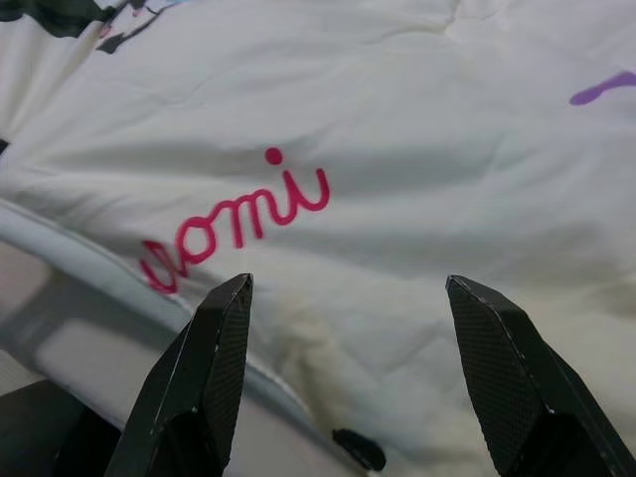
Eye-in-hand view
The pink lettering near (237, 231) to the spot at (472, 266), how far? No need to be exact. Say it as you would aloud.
twelve centimetres
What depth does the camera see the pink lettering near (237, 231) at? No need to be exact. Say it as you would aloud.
twenty-two centimetres
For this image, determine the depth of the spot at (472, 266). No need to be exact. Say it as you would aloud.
seventeen centimetres
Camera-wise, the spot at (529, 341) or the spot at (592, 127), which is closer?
the spot at (529, 341)
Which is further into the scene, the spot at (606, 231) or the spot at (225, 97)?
the spot at (225, 97)
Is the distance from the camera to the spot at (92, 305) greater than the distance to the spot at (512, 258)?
yes
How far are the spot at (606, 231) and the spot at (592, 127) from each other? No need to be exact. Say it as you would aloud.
five centimetres
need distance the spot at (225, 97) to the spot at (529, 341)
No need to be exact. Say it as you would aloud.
twenty-four centimetres
